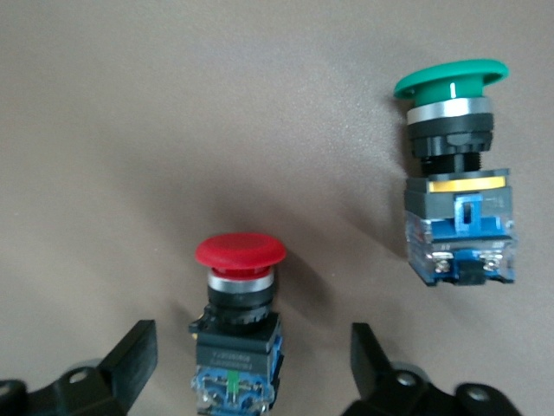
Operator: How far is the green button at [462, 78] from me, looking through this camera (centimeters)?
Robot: 11.5 cm
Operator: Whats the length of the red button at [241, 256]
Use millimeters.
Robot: 37 mm
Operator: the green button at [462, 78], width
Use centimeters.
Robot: 1.1 cm
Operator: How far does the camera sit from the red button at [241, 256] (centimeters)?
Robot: 13.5 cm
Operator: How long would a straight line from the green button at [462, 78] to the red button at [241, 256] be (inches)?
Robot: 4.1 in
